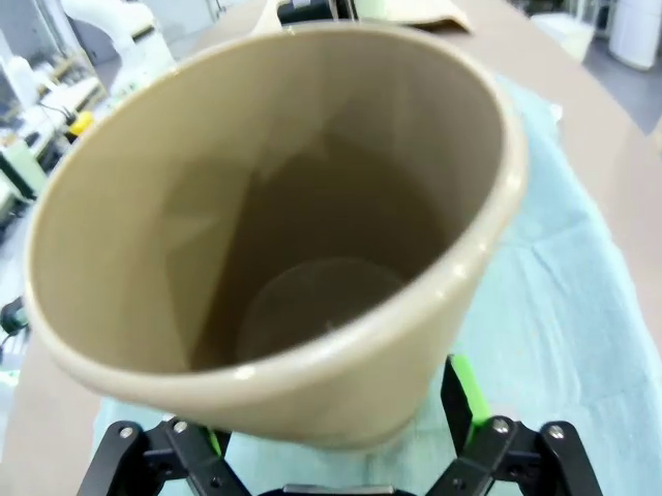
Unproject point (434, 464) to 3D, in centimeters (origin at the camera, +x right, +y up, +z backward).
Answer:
(4.6, -9.7, -15.2)

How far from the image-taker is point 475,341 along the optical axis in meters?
0.183

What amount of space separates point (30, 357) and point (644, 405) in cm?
43.5

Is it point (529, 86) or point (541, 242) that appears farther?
point (529, 86)

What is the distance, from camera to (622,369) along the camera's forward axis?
149mm

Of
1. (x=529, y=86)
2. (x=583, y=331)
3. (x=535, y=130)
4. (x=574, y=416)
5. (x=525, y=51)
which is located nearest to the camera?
(x=574, y=416)

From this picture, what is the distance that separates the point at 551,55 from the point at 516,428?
46.4 cm

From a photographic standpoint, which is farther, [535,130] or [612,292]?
[535,130]

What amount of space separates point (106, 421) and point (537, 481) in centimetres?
24.1

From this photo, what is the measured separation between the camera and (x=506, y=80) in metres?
0.336

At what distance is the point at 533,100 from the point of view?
309 millimetres

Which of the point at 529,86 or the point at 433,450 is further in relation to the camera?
the point at 529,86

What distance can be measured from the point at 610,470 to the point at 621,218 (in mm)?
176

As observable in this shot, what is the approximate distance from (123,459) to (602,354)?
21.3 centimetres

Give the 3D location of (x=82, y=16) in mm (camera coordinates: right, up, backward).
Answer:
(-537, 510, -541)

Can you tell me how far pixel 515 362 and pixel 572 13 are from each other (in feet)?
10.344

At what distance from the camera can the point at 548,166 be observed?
228 millimetres

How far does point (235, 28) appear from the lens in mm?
602

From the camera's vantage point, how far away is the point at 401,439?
162 millimetres

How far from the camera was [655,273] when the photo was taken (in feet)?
0.610

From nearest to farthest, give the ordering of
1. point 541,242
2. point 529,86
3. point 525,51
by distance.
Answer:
1. point 541,242
2. point 529,86
3. point 525,51

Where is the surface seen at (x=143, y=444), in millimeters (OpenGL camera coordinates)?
(-52, -51, -84)

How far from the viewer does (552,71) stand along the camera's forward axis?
0.341 metres
